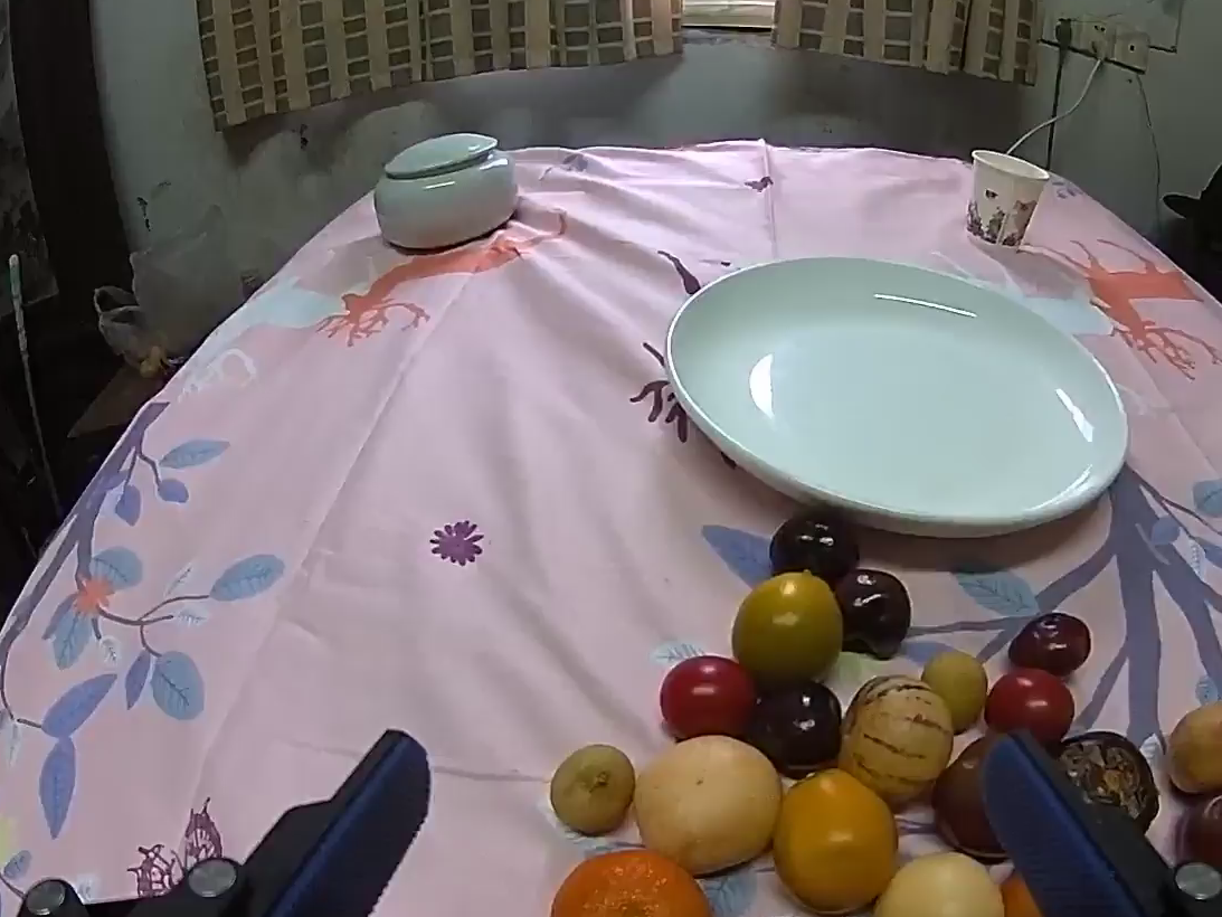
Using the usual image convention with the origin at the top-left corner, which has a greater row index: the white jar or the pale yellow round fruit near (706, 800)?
The pale yellow round fruit.
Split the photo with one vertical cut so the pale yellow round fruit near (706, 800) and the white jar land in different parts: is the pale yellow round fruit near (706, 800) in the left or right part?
Right.
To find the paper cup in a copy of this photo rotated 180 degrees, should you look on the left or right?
Left.
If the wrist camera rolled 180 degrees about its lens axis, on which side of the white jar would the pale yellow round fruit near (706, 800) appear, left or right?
Left.
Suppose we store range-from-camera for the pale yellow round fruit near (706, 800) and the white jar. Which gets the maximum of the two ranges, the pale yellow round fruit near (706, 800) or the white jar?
The white jar.
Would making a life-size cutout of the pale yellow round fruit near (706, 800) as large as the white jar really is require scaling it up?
Yes.
